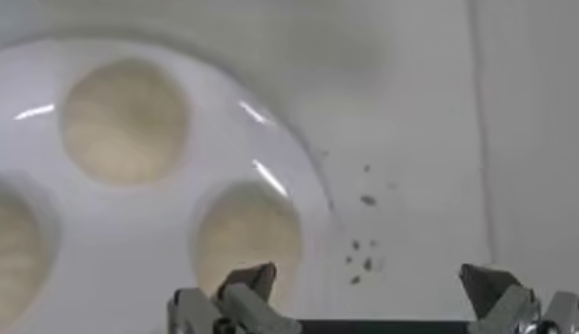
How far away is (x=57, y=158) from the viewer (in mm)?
323

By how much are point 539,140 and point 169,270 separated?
0.33 meters

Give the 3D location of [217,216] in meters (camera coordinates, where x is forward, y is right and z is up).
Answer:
(0.348, -0.049, -0.034)

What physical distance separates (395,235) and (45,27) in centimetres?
28.2

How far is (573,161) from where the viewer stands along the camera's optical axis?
1.391 ft

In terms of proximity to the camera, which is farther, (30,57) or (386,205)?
(386,205)

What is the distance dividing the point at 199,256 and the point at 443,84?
0.792ft

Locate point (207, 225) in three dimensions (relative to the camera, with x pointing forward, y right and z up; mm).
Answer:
(346, -55, -40)

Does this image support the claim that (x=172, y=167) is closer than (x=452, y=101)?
Yes

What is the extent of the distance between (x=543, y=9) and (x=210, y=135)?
33.2cm

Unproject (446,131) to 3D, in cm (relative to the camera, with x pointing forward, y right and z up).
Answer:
(40.4, 13.4, 3.1)

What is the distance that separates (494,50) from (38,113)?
1.184 feet

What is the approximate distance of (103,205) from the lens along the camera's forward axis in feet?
1.08

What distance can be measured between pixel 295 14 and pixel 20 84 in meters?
0.19

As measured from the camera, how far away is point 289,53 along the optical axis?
1.205 feet

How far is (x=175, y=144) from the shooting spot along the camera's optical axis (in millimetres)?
344

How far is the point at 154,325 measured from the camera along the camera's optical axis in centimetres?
33.4

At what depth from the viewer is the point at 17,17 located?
324mm

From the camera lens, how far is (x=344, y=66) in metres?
0.38

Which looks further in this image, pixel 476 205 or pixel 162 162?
pixel 476 205

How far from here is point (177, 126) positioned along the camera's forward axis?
1.131 ft
